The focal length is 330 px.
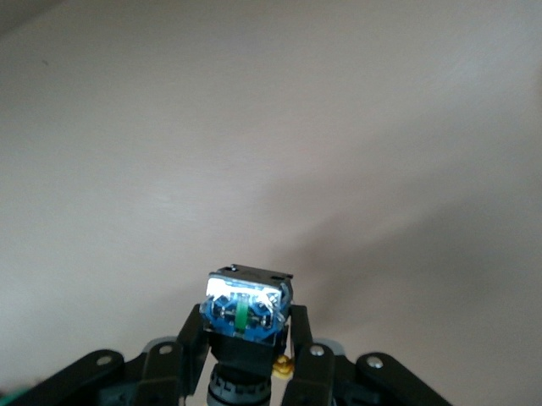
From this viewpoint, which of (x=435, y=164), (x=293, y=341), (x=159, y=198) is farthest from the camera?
(x=159, y=198)

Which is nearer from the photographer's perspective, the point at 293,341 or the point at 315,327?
the point at 293,341

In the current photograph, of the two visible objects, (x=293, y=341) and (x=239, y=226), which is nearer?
(x=293, y=341)

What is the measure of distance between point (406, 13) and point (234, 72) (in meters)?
0.128

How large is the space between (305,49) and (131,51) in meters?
0.130

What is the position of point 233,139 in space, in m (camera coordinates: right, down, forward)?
(-0.030, -0.048, 0.244)

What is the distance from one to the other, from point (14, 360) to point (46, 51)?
0.837 ft

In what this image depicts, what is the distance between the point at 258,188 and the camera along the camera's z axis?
0.801 feet

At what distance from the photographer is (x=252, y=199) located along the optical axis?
24.5cm

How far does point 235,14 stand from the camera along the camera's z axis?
0.776ft

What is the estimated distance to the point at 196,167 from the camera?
0.248 metres

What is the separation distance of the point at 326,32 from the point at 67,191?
9.13 inches

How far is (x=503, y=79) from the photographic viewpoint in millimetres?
223

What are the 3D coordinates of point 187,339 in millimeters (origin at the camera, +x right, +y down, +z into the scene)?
(-33, 52, 126)

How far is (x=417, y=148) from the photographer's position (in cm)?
23.1

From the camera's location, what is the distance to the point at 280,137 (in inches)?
9.46

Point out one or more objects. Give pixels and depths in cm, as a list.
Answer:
- button (246,307): 13.5 cm

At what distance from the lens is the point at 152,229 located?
254 millimetres
